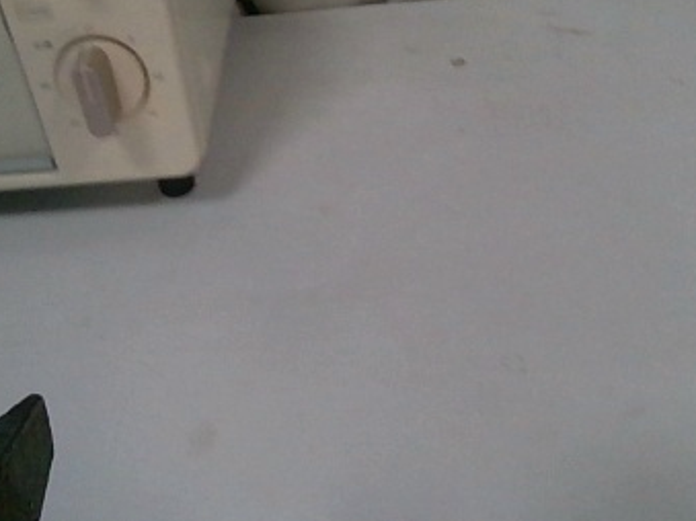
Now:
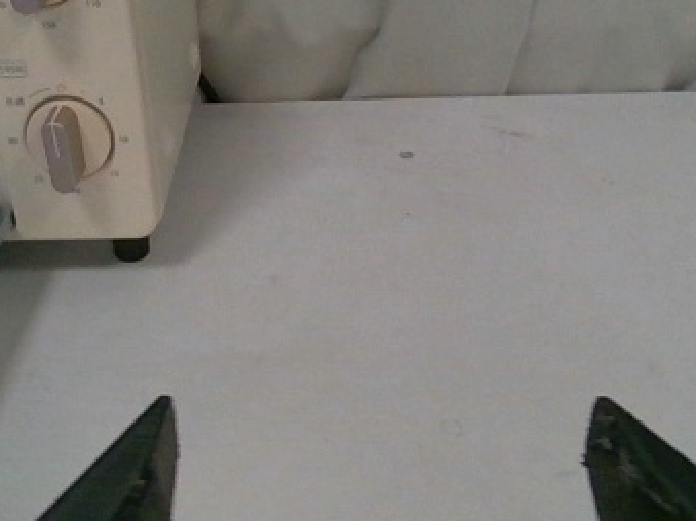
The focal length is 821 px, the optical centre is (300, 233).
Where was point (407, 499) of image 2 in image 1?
[470, 441]
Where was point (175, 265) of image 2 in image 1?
[222, 199]
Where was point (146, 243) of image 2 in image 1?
[191, 178]
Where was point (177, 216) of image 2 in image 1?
[221, 146]
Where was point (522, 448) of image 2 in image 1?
[589, 382]
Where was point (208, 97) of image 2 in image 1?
[247, 10]
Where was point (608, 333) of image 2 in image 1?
[680, 252]
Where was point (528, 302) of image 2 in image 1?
[593, 221]
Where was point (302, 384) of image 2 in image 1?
[358, 322]
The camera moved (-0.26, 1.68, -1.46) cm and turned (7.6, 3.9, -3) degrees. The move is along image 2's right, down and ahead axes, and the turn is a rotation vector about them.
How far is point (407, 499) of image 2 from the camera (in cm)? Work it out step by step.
Match in image 1: (470, 441)
Lens distortion: small
Without the rotation = (470, 441) rotated by (-7.6, -3.9, 3) degrees = (404, 566)
Parallax in y = 566 - 499 = 67 px
Pixels from centre = 566 - 233 = 333 px
Depth = (focal length × move down - pixels from centre × move ahead) / parallax = (821 × 1.68 - 333 × (-1.46)) / 67 = (1379.28 - (-486.18)) / 67 = 1865.46 / 67 = 27.8 cm
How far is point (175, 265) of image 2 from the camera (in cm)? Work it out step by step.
Match in image 1: (222, 199)
Lens distortion: small
Without the rotation = (222, 199) rotated by (-7.6, -3.9, 3) degrees = (164, 303)
Parallax in y = 303 - 265 = 38 px
Pixels from centre = 303 - 233 = 70 px
Depth = (focal length × move down - pixels from centre × move ahead) / parallax = (821 × 1.68 - 70 × (-1.46)) / 38 = (1379.28 - (-102.2)) / 38 = 1481.48 / 38 = 39.0 cm
